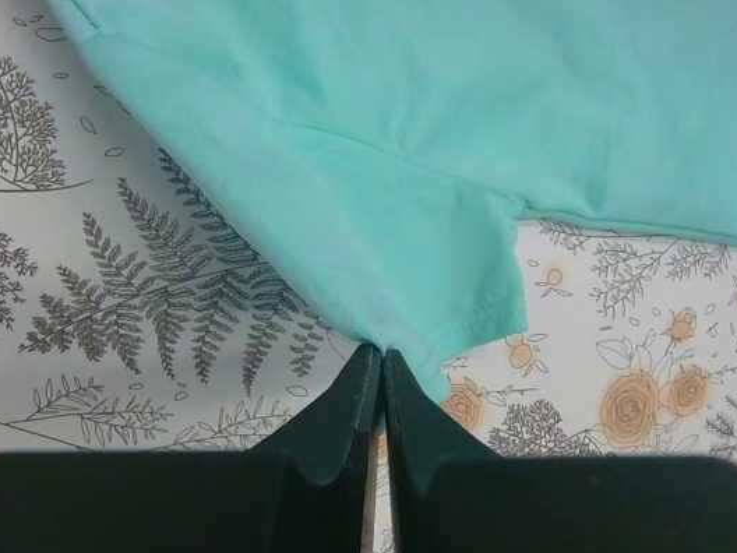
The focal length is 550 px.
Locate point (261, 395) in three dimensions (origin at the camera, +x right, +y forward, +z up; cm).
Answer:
(-4.4, 22.4, -4.9)

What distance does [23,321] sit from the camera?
0.644 feet

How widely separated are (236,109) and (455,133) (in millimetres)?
97

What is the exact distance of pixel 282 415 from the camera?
22.7 centimetres

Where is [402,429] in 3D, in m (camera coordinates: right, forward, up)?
(0.006, 0.088, -0.025)

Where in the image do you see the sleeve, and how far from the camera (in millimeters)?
(409,256), 232 millimeters

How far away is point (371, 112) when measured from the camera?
0.232m

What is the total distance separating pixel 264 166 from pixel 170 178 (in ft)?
0.136

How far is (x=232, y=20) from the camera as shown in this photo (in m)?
0.210

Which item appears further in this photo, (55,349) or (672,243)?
(672,243)

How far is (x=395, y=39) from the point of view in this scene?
0.765 ft

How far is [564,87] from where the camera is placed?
10.24 inches

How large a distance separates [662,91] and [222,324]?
0.808 feet

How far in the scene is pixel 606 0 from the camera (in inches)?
10.43

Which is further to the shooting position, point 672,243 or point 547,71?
point 672,243

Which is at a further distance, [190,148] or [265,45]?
[265,45]

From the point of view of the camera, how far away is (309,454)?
77 mm

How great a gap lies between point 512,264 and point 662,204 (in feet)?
0.340
